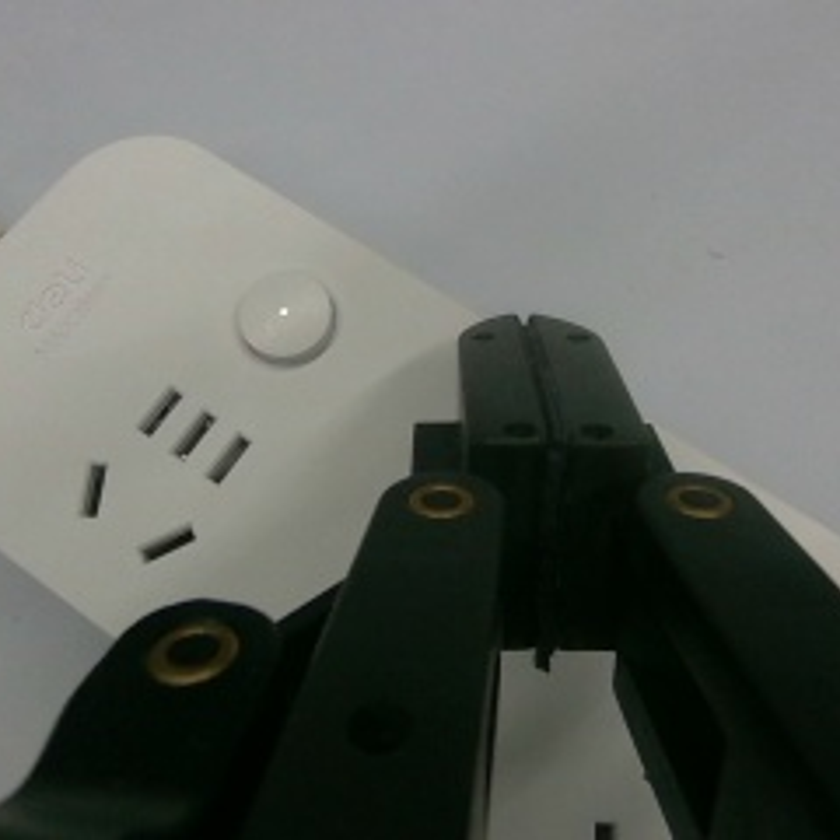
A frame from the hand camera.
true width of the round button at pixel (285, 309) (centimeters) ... 1.5
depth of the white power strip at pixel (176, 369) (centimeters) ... 11.3
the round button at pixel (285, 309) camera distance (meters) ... 0.114
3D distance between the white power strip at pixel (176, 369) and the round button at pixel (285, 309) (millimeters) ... 18
